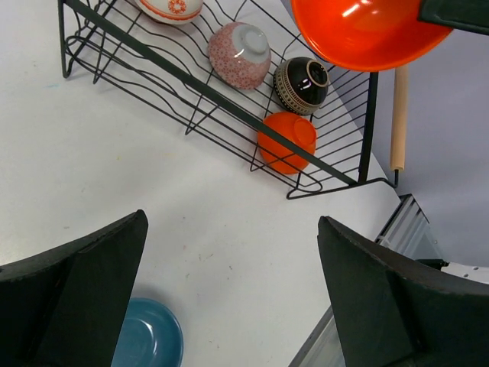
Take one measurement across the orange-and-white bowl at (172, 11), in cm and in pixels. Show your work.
True size ≈ 8.3 cm
Opposite edges: (144, 12), (199, 12)
Size in pixels = 199 - 144 = 55 px
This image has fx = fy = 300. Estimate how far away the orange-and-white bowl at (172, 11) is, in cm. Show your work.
Depth = focal length × true size / size in pixels = 300 × 8.3 / 55 = 45.3 cm
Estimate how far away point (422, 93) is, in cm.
61.2
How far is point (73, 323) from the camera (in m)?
0.088
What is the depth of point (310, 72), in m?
0.522
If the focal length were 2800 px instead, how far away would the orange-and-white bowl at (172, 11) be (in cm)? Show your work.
Depth = focal length × true size / size in pixels = 2800 × 8.3 / 55 = 422.5 cm
